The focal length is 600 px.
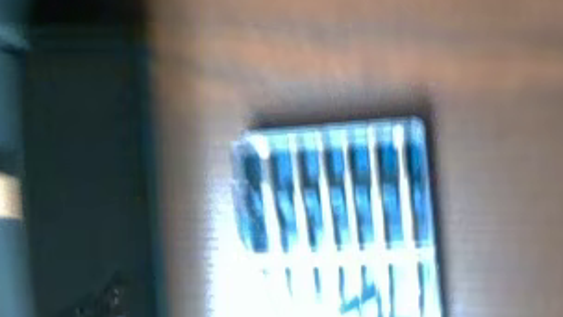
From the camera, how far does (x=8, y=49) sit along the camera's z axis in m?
0.173

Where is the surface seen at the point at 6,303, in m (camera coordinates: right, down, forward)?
(-0.116, 0.061, 0.274)

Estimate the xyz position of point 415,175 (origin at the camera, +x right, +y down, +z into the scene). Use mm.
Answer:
(51, 6, 221)

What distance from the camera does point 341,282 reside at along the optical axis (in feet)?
0.783

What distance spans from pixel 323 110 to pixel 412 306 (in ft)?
0.275

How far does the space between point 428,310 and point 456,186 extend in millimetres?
51

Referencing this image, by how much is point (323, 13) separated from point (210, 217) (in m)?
0.092

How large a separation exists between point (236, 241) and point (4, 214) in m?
0.093

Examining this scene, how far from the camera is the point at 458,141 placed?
0.706 feet

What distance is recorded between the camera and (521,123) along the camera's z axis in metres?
0.208

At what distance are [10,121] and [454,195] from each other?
14.8 cm

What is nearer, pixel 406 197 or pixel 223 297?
pixel 406 197

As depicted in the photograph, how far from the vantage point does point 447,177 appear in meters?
0.219

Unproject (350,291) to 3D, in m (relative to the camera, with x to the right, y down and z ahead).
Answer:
(0.028, 0.052, 0.239)

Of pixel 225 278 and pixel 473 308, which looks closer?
pixel 473 308

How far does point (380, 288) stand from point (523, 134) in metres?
0.080

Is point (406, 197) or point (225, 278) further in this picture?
point (225, 278)

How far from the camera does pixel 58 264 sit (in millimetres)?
193

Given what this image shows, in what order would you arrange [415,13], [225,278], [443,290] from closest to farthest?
1. [415,13]
2. [443,290]
3. [225,278]

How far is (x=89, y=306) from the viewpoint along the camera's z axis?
8.9 cm

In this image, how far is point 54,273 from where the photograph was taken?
190 millimetres

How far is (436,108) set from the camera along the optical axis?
215 mm

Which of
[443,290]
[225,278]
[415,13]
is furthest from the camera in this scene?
[225,278]
